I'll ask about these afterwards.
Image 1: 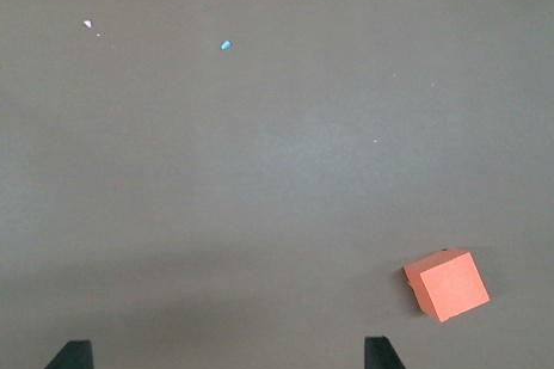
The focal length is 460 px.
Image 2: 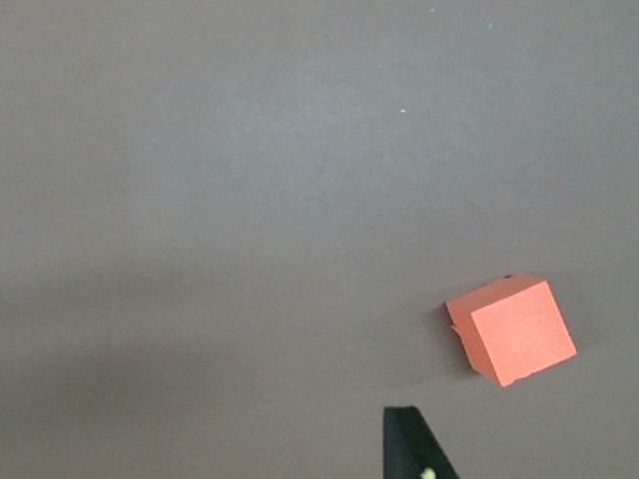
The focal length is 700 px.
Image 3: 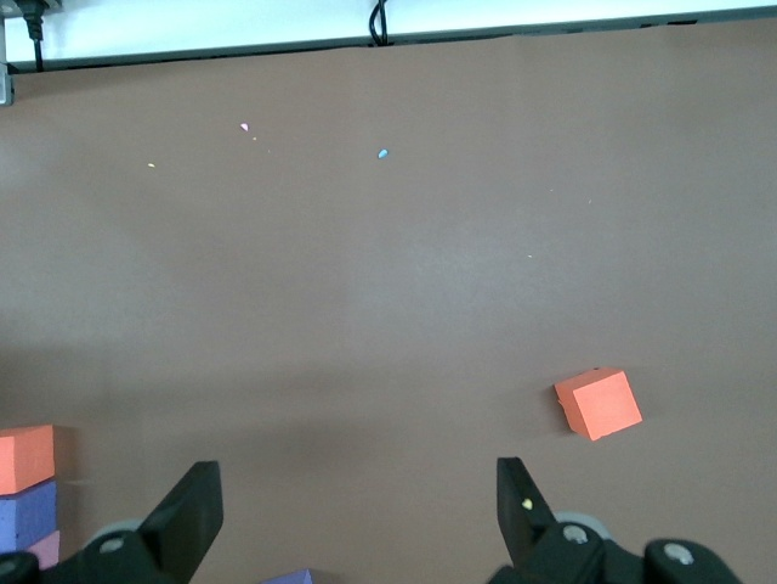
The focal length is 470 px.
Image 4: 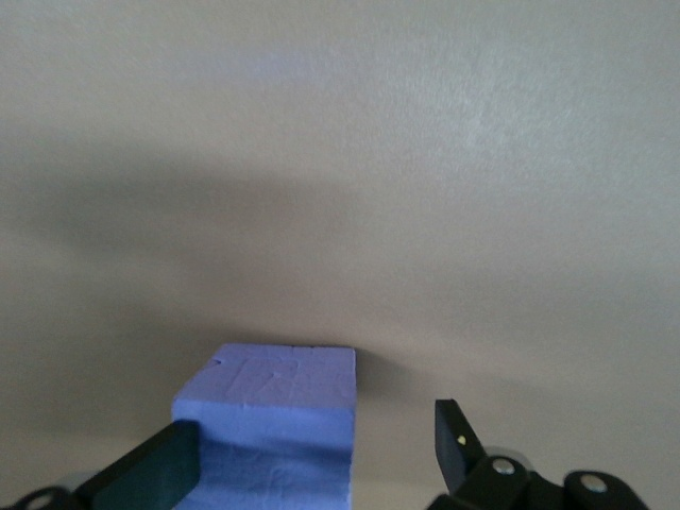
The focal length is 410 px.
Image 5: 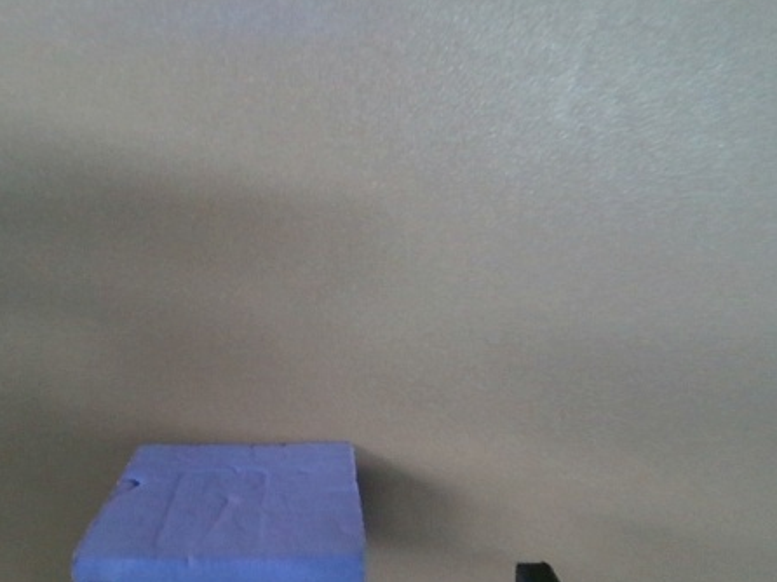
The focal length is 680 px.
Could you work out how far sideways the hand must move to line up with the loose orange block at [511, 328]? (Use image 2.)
22.2 centimeters to the right

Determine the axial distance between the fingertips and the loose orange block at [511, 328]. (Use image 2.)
33.1 centimeters

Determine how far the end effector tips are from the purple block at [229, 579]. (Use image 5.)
3.2 centimeters

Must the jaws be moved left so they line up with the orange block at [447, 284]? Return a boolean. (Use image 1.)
false

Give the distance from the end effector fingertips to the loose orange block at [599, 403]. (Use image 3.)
42.6 centimeters

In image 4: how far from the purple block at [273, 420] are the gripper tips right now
3.2 centimeters

